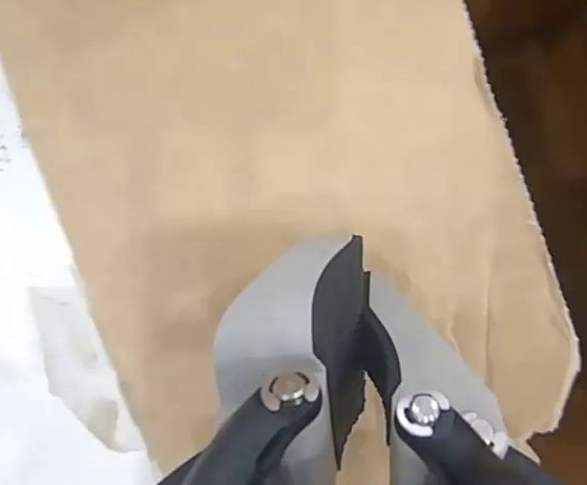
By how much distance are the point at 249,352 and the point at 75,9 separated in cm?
10.5

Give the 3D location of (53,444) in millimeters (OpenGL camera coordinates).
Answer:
(-133, -111, -284)

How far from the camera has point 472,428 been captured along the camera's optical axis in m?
0.082

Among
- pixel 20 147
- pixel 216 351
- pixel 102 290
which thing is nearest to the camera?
pixel 216 351

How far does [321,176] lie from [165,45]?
5.5 cm

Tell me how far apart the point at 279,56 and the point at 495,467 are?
121 millimetres

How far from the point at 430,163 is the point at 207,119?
0.212ft

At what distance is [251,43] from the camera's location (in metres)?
0.147

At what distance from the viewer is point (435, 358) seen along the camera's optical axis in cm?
10.0

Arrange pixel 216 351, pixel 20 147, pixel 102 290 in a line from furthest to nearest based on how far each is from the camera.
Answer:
pixel 20 147 > pixel 102 290 > pixel 216 351

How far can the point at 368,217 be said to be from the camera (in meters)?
0.144

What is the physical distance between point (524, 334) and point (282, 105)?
10.0cm

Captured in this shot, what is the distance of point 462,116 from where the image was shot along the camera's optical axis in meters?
0.152

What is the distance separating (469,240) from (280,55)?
77 mm

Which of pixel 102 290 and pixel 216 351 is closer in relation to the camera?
pixel 216 351

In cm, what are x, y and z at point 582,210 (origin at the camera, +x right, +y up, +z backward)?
(20.4, 2.4, -33.3)

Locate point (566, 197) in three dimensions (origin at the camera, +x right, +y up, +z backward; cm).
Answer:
(19.2, 3.3, -33.4)

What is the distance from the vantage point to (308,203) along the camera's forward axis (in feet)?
0.471

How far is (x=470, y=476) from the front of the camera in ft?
0.239

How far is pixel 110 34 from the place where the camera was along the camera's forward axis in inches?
5.63

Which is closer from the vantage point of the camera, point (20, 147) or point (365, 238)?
point (365, 238)

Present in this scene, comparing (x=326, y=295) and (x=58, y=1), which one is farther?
(x=58, y=1)

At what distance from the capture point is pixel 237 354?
0.100 m
